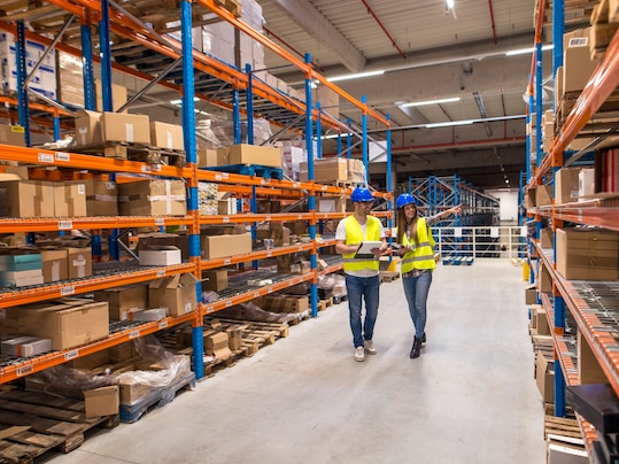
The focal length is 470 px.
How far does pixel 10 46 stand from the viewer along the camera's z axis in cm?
639

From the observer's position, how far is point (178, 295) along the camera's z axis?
4.94 metres

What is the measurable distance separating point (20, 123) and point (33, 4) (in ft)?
5.08

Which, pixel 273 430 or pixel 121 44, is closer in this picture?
pixel 273 430

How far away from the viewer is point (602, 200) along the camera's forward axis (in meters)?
1.82

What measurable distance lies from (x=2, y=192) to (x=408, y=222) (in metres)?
4.21

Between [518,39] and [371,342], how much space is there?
9.10 meters

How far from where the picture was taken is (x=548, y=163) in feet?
14.6

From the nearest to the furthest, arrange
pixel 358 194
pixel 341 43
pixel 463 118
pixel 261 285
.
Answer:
pixel 358 194 < pixel 261 285 < pixel 341 43 < pixel 463 118

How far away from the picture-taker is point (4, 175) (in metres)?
4.16

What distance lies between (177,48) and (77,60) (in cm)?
197

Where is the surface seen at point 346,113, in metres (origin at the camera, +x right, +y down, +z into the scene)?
(1.48, -4.76, 18.73)

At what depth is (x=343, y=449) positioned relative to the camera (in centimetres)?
364

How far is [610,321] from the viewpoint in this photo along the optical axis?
6.86ft

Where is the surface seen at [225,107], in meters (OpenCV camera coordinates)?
(-1.62, -2.41, 9.13)

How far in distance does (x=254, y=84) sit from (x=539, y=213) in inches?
188

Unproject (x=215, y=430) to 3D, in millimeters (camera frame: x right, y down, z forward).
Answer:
(-812, 1710, 4053)

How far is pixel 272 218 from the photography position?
6904 millimetres

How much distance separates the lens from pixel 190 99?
5.11 meters

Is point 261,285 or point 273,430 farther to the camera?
point 261,285

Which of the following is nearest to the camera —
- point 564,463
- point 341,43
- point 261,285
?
point 564,463

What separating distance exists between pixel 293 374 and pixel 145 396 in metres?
1.65

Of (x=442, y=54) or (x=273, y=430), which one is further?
(x=442, y=54)
